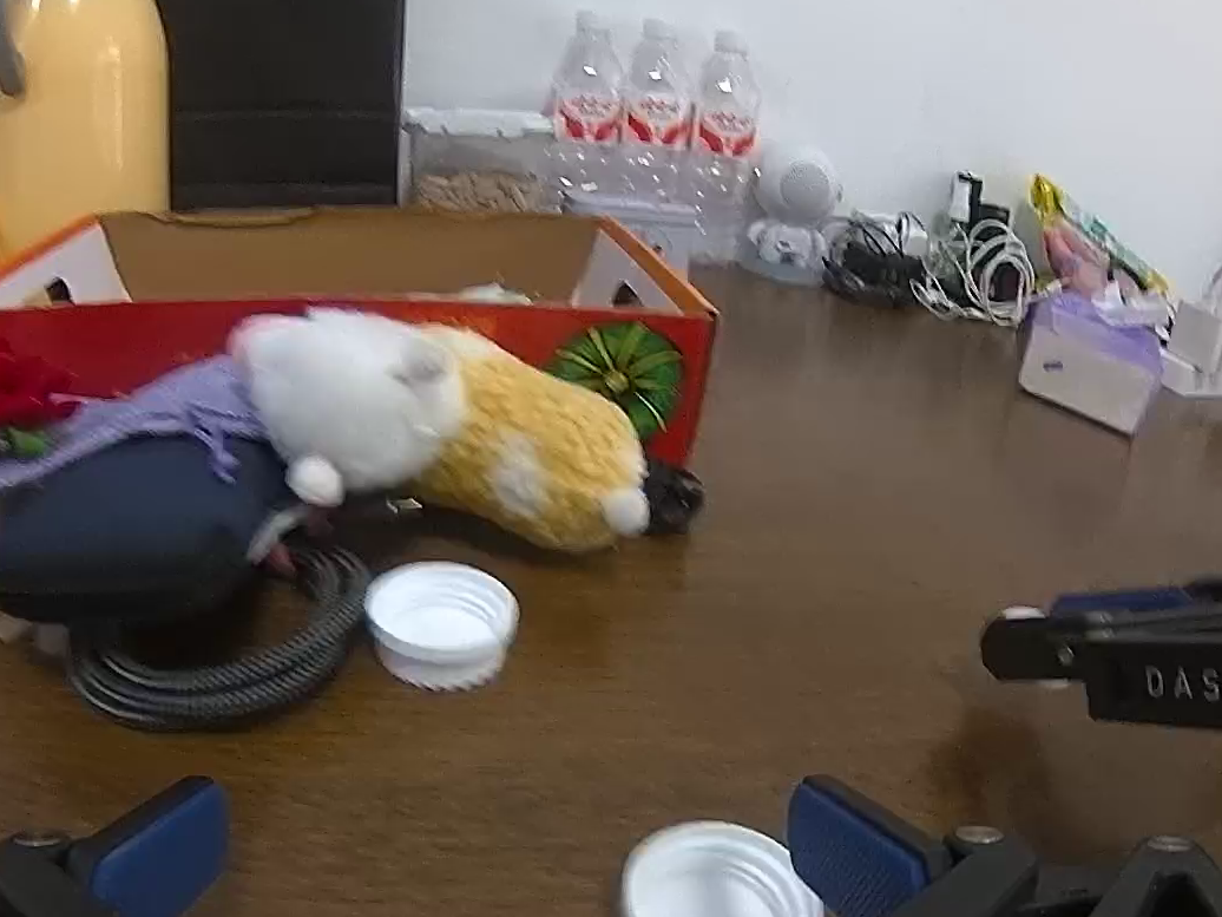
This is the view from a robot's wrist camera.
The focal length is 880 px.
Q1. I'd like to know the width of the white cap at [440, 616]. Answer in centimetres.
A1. 4.0 cm.

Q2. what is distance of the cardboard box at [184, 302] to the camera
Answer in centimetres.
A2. 30.4 cm.

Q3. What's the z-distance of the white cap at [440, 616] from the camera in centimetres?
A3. 24.2 cm.

